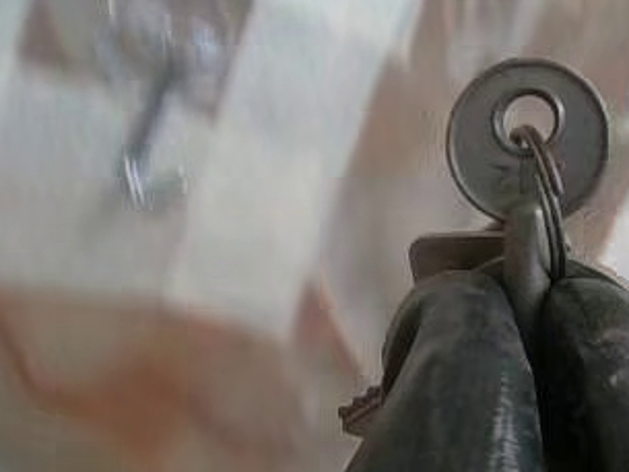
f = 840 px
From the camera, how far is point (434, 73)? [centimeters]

17.3

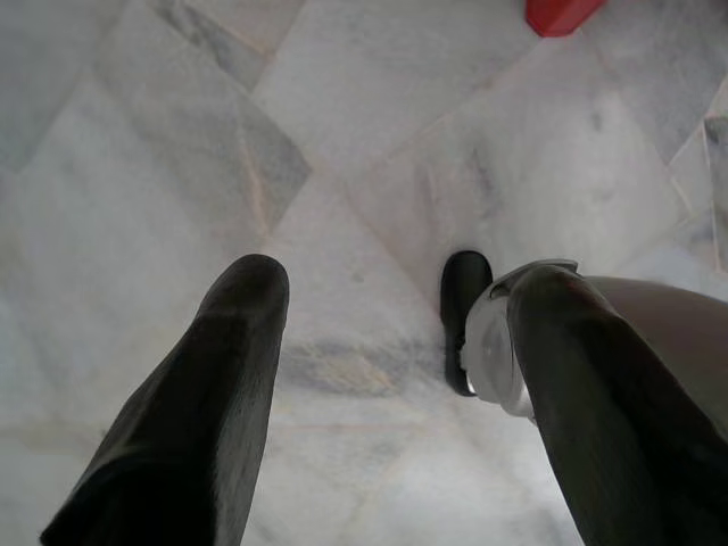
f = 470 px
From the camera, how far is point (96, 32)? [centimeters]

61.4

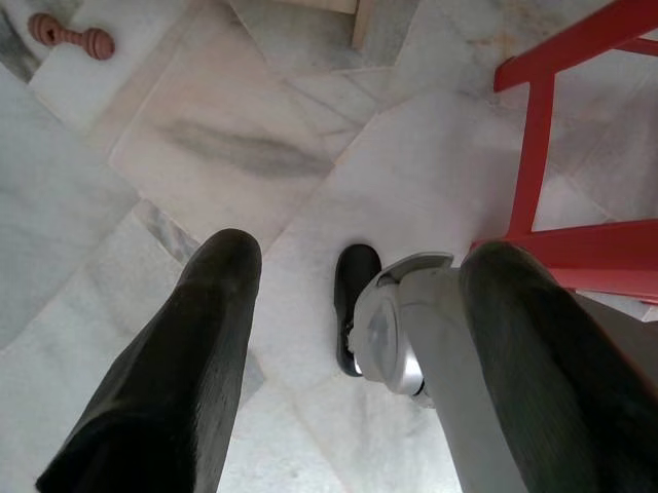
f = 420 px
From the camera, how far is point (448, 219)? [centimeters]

65.2

